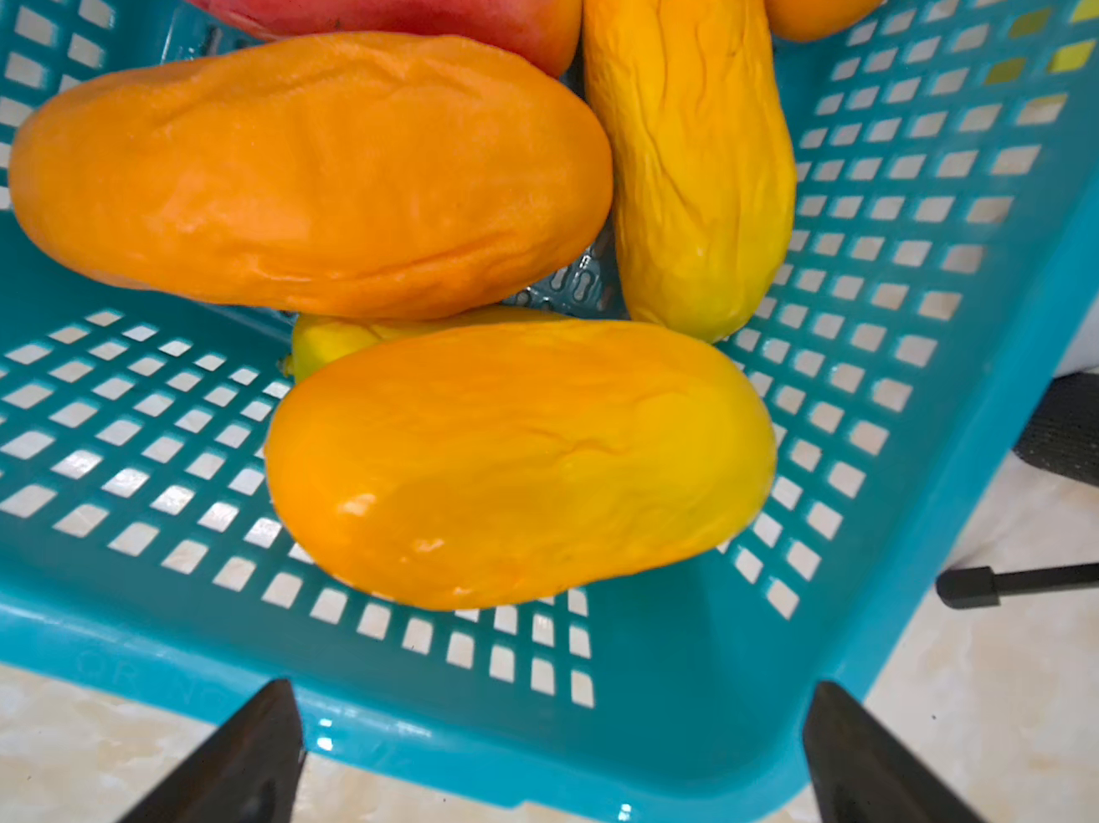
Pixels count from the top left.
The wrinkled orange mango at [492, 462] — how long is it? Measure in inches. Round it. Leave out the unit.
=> 4
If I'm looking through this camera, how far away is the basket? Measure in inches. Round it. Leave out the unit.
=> 4
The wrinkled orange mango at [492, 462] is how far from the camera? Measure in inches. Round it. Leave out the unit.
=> 4
